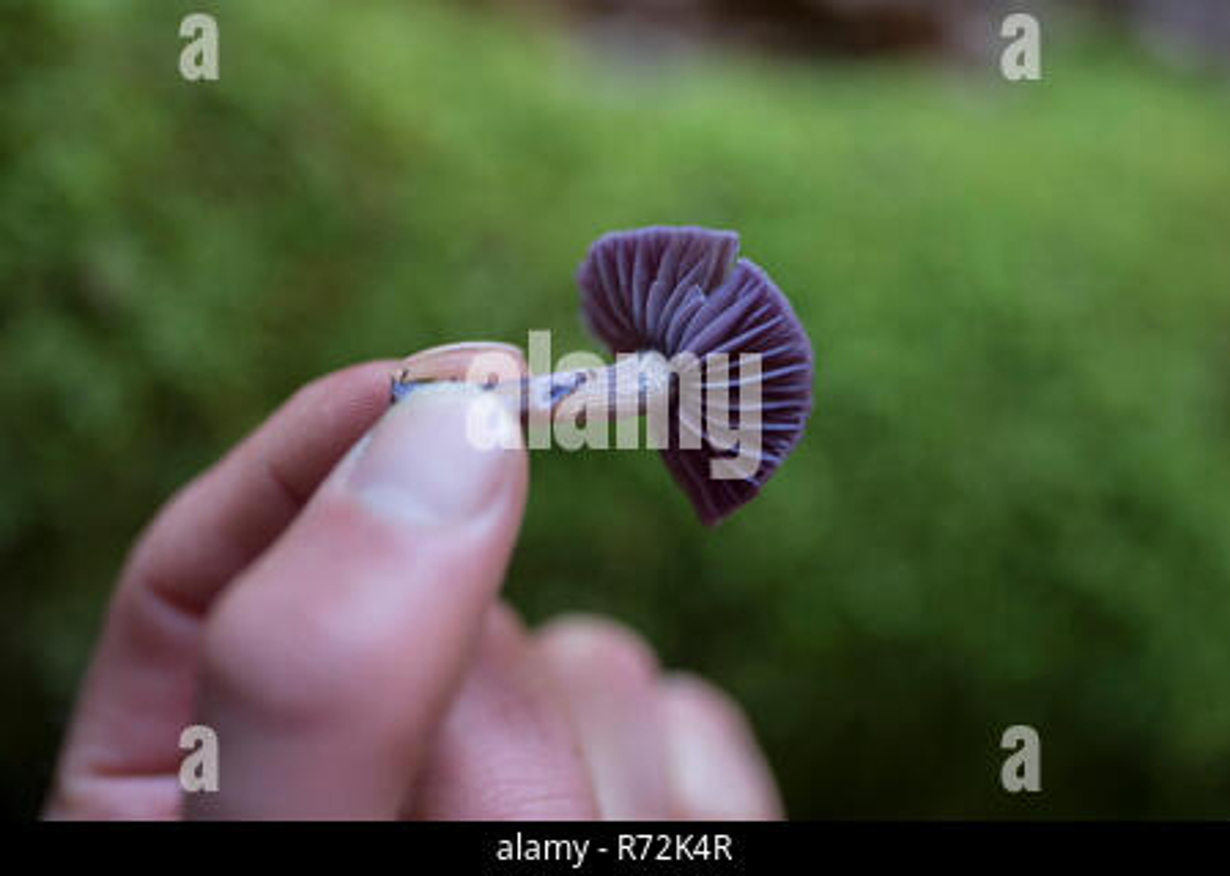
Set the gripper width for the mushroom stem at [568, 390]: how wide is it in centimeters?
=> 0.4
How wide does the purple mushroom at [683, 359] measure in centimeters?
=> 2.4
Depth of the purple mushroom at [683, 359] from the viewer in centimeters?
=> 15.0
